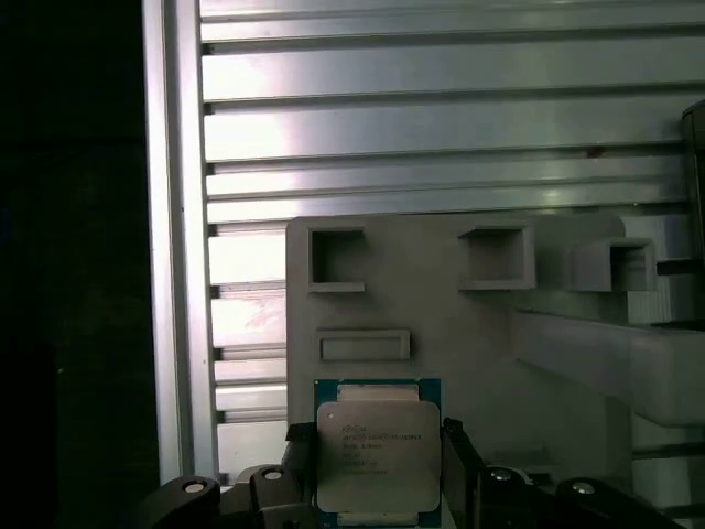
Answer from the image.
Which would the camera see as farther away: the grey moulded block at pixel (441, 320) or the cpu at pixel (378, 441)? grey moulded block
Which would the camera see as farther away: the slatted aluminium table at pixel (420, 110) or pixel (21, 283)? pixel (21, 283)
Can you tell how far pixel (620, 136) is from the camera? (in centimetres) 28.8
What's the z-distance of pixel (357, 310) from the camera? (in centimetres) 27.5
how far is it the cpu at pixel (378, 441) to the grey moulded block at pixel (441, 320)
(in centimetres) 13.8
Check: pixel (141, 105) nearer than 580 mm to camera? no
